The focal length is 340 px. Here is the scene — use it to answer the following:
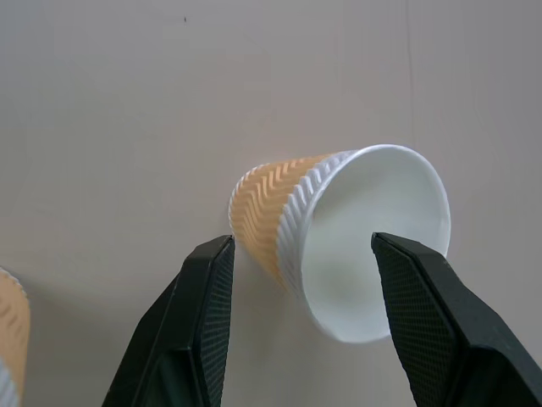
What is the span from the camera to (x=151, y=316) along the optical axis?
0.066 metres

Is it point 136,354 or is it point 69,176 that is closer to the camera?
point 136,354

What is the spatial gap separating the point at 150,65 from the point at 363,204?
0.123m

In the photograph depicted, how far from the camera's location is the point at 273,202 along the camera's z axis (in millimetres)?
131

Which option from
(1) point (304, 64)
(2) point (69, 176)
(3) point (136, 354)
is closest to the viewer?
(3) point (136, 354)

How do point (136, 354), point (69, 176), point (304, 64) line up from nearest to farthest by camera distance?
1. point (136, 354)
2. point (69, 176)
3. point (304, 64)

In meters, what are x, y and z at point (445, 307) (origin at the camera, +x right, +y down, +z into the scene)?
(0.034, 0.020, 0.064)

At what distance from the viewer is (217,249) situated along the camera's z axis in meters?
0.087

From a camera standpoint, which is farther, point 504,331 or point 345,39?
point 345,39

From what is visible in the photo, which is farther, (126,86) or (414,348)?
(126,86)

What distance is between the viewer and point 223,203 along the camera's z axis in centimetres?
19.5

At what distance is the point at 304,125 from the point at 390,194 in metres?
0.098

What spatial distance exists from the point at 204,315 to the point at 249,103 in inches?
5.99

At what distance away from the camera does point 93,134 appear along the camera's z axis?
159mm

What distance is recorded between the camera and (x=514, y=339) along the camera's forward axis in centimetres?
5.9

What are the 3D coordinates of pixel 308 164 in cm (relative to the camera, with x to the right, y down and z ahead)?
(1.6, -1.5, 12.7)

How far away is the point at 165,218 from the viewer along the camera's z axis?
18.0cm

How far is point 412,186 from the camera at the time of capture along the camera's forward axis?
0.419 ft

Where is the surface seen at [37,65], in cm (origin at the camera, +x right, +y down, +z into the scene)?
(-10.0, -6.0, 14.4)

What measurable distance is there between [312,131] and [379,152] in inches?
4.02

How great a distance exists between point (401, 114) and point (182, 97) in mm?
166

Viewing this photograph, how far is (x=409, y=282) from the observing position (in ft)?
0.251
